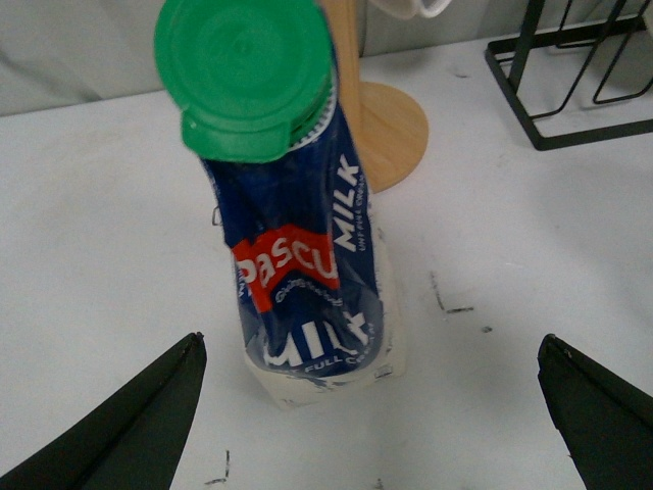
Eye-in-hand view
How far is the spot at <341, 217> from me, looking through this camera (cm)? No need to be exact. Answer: 14 cm
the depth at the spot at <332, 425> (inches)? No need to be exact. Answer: 9 in
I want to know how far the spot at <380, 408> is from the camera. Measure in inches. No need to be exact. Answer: 9 in
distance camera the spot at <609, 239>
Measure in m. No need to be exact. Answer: 0.27 m
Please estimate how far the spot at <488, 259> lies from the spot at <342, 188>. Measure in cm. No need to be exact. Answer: 17 cm
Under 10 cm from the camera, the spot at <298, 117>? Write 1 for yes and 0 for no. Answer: 1
